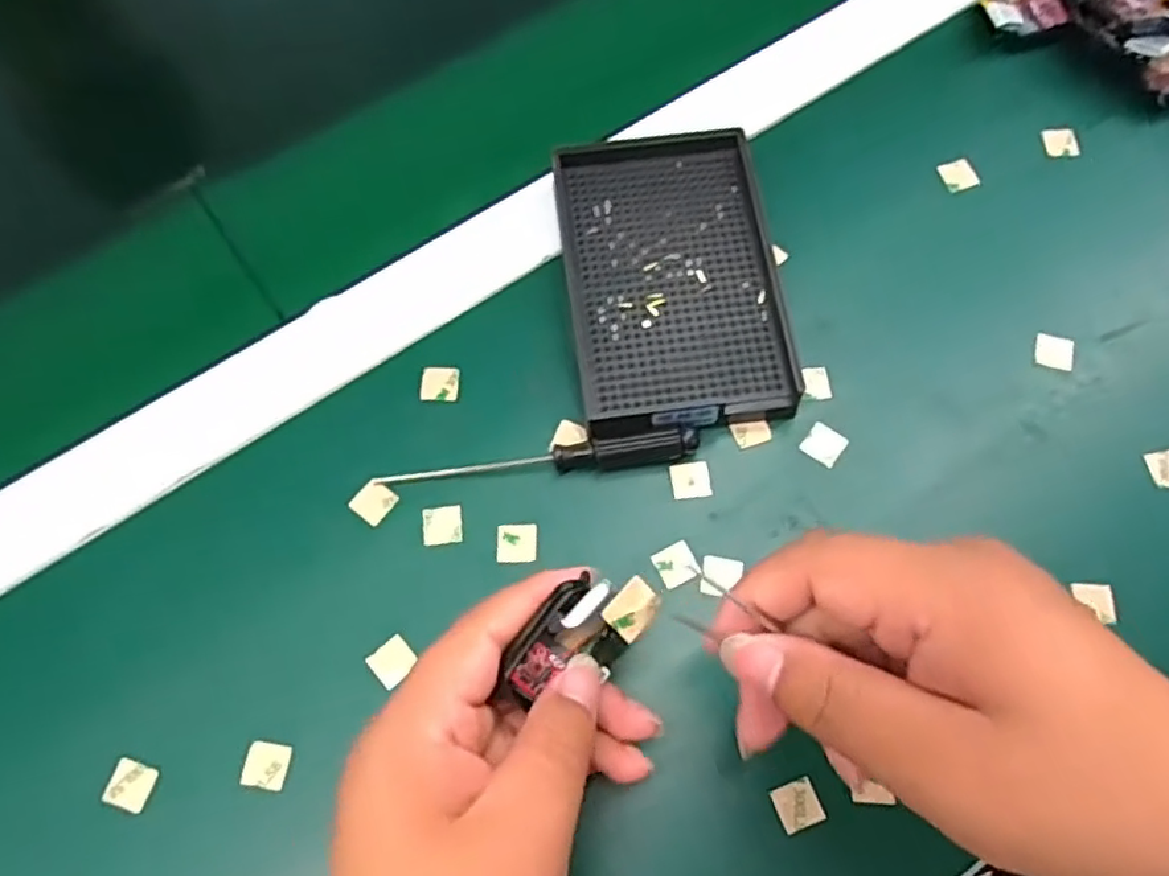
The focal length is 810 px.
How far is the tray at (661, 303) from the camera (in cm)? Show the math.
Edge pixels: (659, 136), (696, 427)
Actual span across the line of sight ≈ 13.0 cm
Span in pixels = sqrt((696 - 659)^2 + (427 - 136)^2) = 293 px
Distance = focal length * actual span / span in pixels = 810 * 13.0 / 293 = 35.9 cm
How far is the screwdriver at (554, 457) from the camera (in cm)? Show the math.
Edge pixels: (370, 480), (694, 451)
Actual span across the line of sight ≈ 13.4 cm
Span in pixels = sqrt((694 - 370)^2 + (480 - 451)^2) = 325 px
Distance = focal length * actual span / span in pixels = 810 * 13.4 / 325 = 33.4 cm
